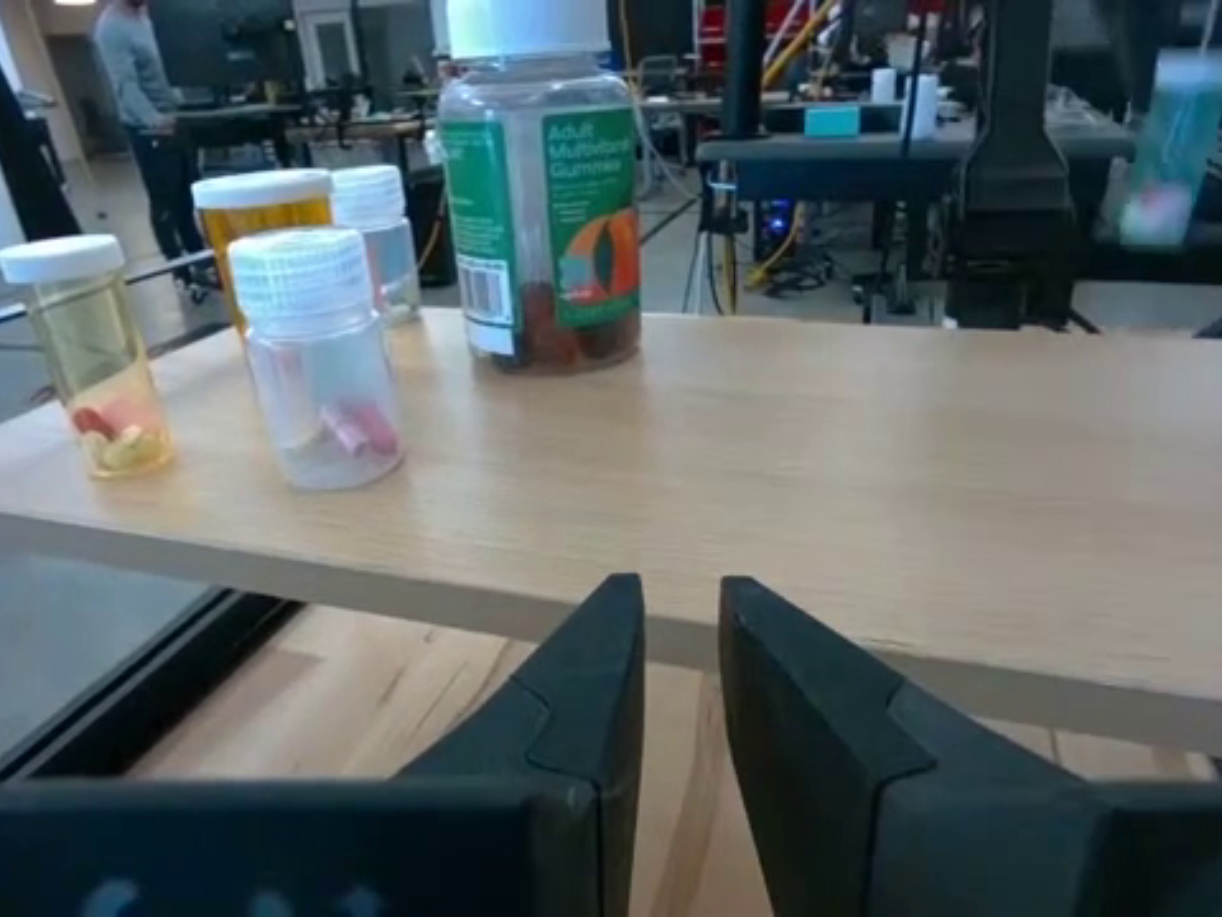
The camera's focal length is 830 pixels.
Guess how far the yellow-labelled jar at 87,334 is from the lens.
Options: 1.2 inches | 2.3 inches | 8.4 inches | 4.4 inches
8.4 inches
The yellow-labelled jar at 87,334 — real length?
Options: 4.4 inches | 1.4 inches | 2.5 inches
2.5 inches
